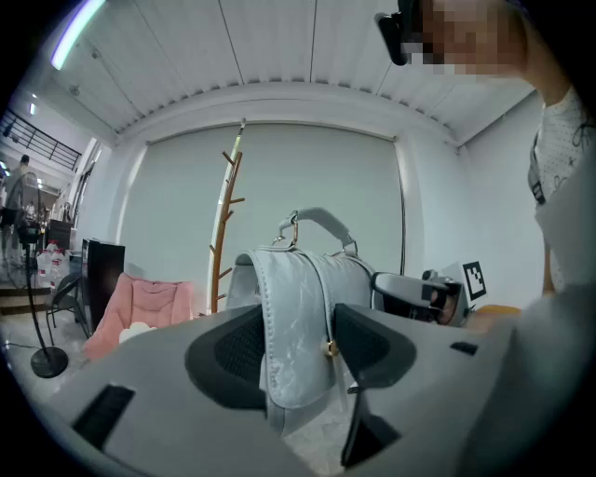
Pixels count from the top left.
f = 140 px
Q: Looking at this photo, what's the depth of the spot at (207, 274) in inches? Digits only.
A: 42.6
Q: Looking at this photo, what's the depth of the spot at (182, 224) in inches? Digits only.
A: 44.8
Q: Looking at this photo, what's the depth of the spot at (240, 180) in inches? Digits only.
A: 47.4
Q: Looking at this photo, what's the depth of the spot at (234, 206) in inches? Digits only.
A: 46.0
